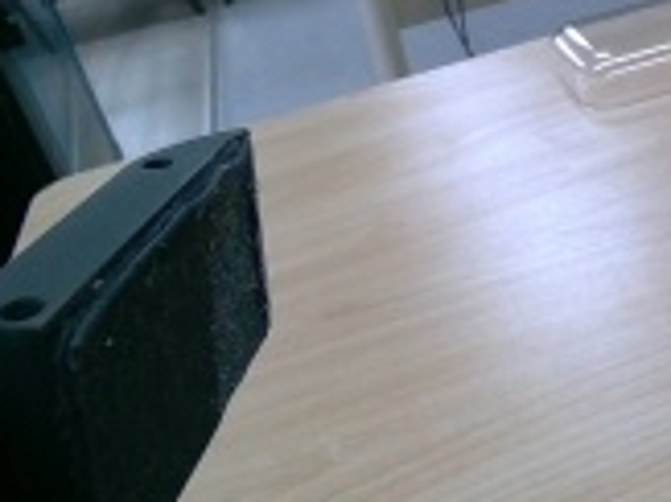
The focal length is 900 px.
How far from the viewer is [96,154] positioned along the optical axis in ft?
6.552

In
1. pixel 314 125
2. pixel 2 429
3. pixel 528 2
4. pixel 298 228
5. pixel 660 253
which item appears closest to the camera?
pixel 2 429

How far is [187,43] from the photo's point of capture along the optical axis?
2945 mm

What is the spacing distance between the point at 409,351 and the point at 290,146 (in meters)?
0.237

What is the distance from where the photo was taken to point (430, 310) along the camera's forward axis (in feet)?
1.316

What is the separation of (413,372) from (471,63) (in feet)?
0.997

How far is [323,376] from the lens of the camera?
389mm

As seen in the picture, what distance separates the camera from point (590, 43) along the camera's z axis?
1.813ft

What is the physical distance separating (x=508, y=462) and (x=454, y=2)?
1.383m

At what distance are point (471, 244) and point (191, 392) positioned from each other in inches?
13.72

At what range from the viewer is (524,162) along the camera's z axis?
47.8 cm

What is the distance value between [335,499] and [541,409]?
0.079 meters

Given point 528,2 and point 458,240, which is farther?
point 528,2

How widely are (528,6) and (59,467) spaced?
162.2 cm

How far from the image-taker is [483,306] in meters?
0.390

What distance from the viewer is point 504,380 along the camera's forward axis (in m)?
0.349

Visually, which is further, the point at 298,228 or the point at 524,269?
the point at 298,228

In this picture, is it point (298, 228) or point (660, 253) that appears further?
point (298, 228)

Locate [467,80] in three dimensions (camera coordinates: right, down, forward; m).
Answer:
(0.087, -0.113, 0.586)

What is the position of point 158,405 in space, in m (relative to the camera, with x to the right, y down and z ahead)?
(-0.015, 0.013, 0.087)

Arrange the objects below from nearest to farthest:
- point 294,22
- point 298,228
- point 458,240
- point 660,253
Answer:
point 660,253, point 458,240, point 298,228, point 294,22

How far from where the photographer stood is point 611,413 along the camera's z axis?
317 mm

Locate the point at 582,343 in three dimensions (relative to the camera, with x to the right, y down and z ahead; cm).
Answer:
(9.8, 3.8, 35.0)
